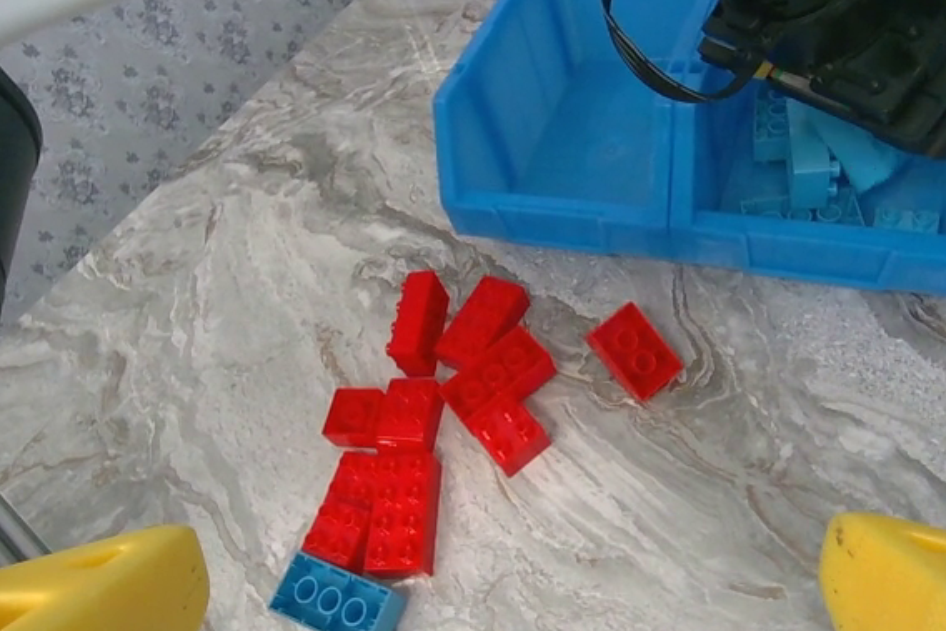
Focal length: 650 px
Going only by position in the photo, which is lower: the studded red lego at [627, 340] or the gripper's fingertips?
In the photo, the gripper's fingertips appear lower than the studded red lego at [627, 340].
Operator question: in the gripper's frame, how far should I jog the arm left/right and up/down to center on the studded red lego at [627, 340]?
It's 69 mm right and 105 mm down in the gripper's frame.
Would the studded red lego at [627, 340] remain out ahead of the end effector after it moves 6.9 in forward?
yes
